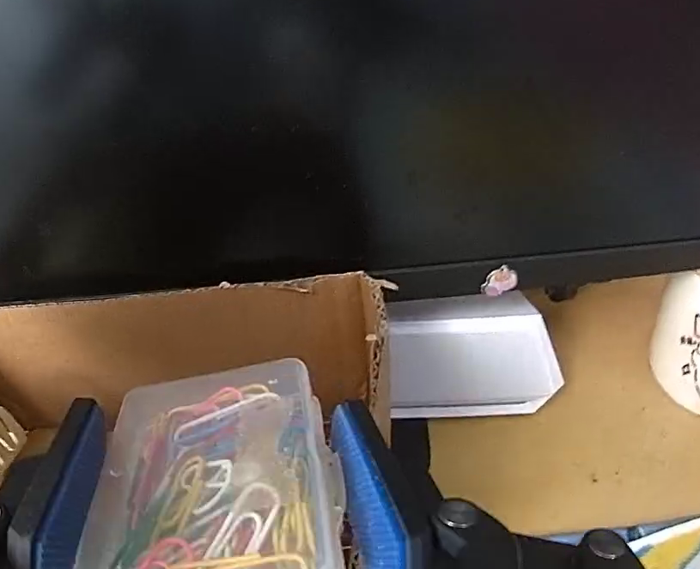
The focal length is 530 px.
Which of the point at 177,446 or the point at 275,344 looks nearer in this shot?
the point at 177,446

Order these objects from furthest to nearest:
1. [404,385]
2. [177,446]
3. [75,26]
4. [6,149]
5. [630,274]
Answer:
[404,385] > [630,274] > [6,149] > [75,26] > [177,446]

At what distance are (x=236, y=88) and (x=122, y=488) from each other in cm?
14.0

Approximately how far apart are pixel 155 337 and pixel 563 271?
19.6cm

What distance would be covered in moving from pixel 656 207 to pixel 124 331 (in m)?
0.259

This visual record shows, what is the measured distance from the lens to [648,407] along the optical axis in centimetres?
28.1

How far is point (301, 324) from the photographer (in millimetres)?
237

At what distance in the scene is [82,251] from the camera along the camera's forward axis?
0.222 meters

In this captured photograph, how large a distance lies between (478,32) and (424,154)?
5.2 cm

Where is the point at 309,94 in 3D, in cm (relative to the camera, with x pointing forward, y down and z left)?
(18.2, -6.8, 1.2)

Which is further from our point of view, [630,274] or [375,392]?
[630,274]

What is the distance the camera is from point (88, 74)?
170 mm

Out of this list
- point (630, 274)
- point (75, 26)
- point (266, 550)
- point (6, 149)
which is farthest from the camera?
point (630, 274)

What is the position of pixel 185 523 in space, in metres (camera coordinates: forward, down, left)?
(0.092, 0.047, 0.030)

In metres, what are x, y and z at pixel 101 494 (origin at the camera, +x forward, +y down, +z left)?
(0.098, 0.046, 0.051)

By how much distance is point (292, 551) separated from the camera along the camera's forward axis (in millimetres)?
89

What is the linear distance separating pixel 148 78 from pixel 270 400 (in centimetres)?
12.8

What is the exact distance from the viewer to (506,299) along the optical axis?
266mm

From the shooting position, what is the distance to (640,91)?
0.590 feet

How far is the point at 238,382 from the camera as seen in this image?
12.5 cm

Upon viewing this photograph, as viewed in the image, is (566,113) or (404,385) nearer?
(566,113)

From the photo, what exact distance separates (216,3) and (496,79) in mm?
103

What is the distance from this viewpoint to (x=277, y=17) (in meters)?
0.163
